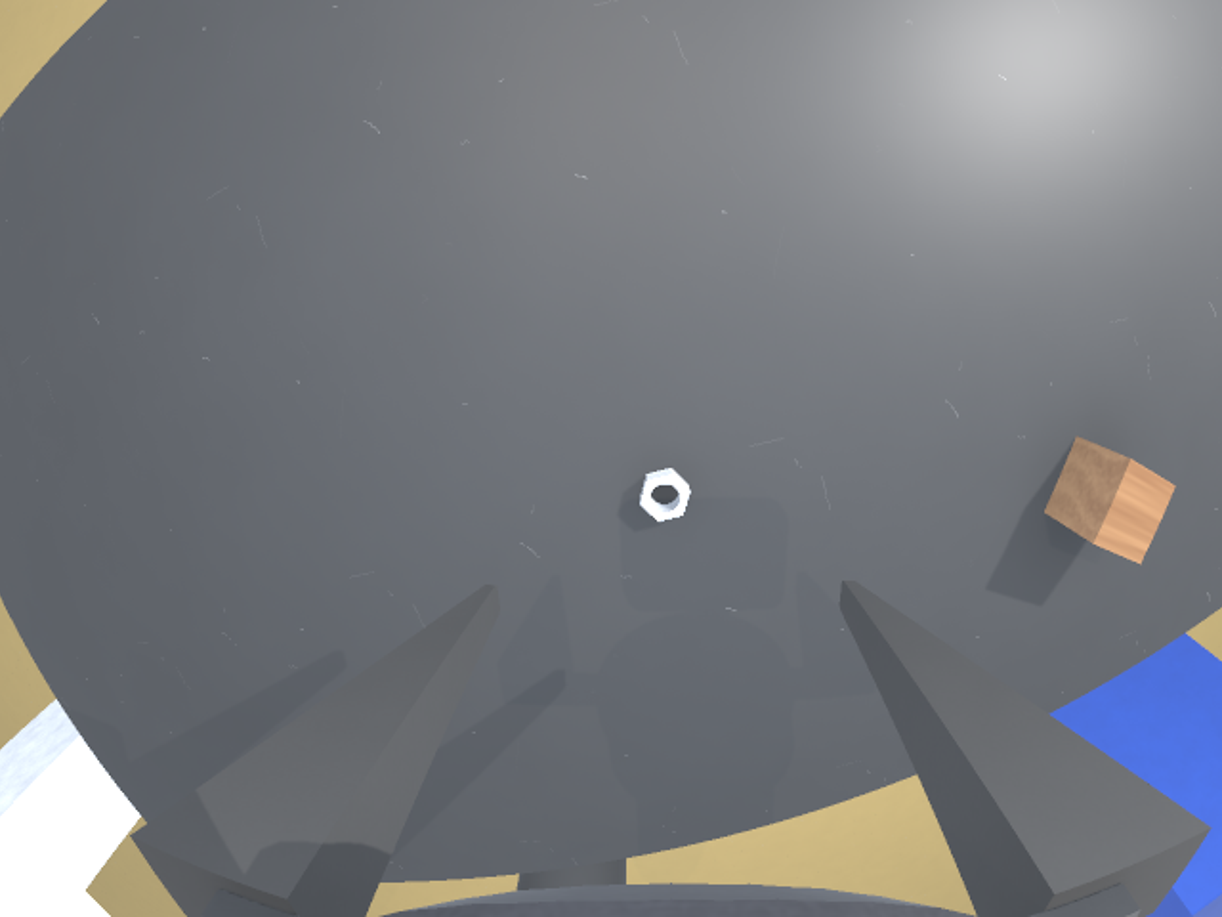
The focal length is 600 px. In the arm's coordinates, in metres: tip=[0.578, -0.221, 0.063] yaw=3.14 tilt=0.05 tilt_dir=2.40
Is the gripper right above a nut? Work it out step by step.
Nut: at (665, 509)
Going straight down, the gripper lands at: (660, 497)
Gap right in the picture ≈ 0.001 m
Gap up in the picture ≈ -0.002 m
Picture right, in the arm's axes = (cos(yaw), sin(yaw)) = (cos(3.14), sin(3.14)) = (-1.000, 0.002)
Picture up, in the arm's axes = (-sin(yaw), cos(yaw)) = (-0.002, -1.000)
Move = gap right · picture right + gap up · picture up = 0.001 · (-1.000, 0.002) + (-0.002) · (-0.002, -1.000) = (-0.001, 0.002) m
New position = tip + move = (0.578, -0.221) + (-0.001, 0.002) = (0.577, -0.219) m
Distance to move = √((-0.001)² + 0.002²) = 0.002 m
Lined up (within 0.02 m)? 0.002 < 0.02, so yes
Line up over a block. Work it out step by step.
Block: at (1110, 499)
Going straight down, the gripper lands at: (660, 497)
Gap right in the picture ≈ 0.178 m
Gap up in the picture ≈ 0.004 m
Picture right, in the arm's axes = (cos(yaw), sin(yaw)) = (cos(3.14), sin(3.14)) = (-1.000, 0.002)
Picture up, in the arm's axes = (-sin(yaw), cos(yaw)) = (-0.002, -1.000)
Move = gap right · picture right + gap up · picture up = 0.178 · (-1.000, 0.002) + 0.004 · (-0.002, -1.000) = (-0.178, -0.004) m
New position = tip + move = (0.578, -0.221) + (-0.178, -0.004) = (0.400, -0.225) m
Distance to move = √((-0.178)² + (-0.004)²) = 0.178 m
Lined up already (within 0.02 m)? 0.178 ≥ 0.02, so no
